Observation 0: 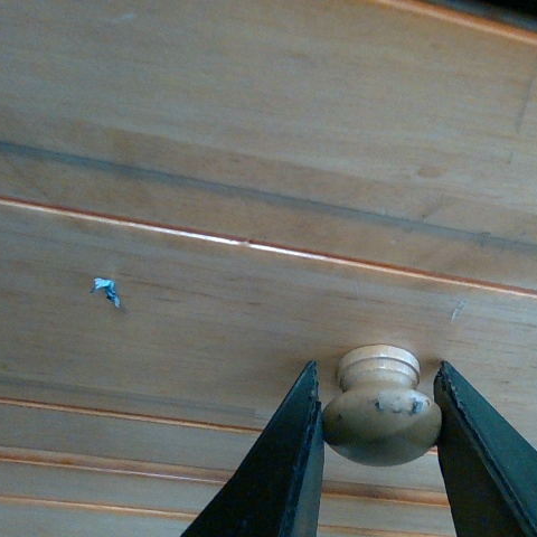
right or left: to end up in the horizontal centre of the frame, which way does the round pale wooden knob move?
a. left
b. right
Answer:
a. left
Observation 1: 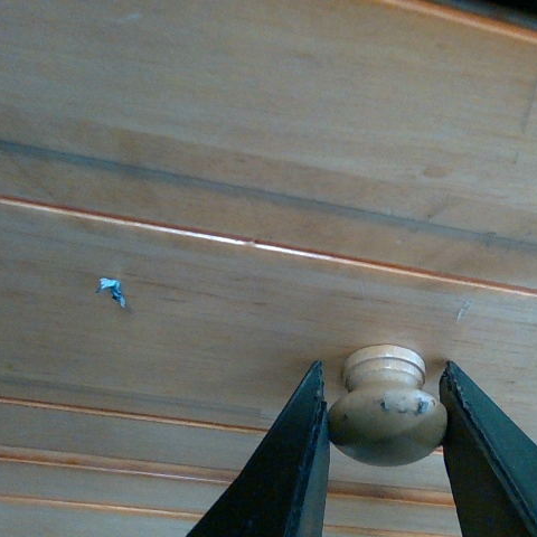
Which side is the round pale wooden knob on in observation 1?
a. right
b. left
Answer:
a. right
